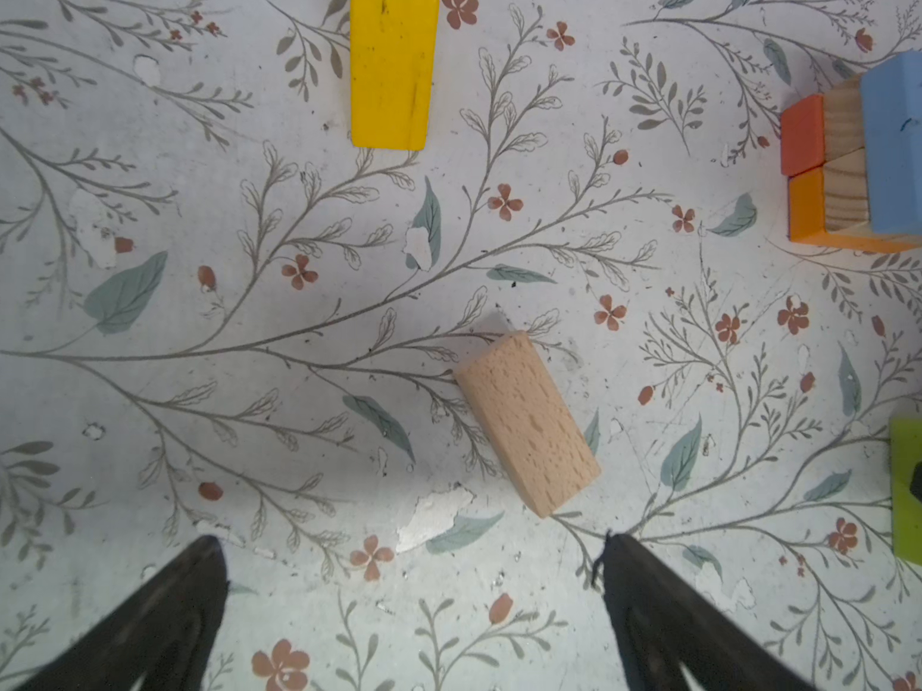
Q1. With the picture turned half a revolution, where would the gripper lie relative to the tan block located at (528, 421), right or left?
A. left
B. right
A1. B

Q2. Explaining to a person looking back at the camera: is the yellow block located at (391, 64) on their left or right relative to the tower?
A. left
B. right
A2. B

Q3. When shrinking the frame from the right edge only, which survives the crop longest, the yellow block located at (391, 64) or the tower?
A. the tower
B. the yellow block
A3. B

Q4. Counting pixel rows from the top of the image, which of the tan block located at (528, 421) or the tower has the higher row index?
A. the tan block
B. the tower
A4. A

